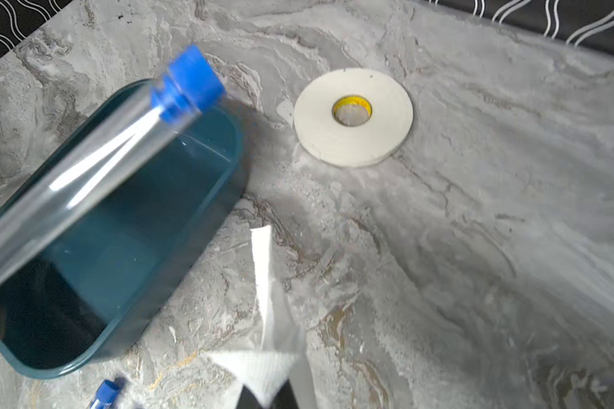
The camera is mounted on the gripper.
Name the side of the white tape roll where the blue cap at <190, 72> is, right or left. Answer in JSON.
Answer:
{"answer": "left"}
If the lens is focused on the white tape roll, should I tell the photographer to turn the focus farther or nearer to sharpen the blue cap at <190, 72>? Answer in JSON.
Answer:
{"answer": "nearer"}
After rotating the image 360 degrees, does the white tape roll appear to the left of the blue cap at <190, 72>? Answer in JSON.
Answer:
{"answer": "no"}
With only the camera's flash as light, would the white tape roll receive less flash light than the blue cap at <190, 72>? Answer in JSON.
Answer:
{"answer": "yes"}
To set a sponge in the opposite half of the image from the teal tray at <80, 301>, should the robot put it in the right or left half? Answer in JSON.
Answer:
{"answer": "right"}
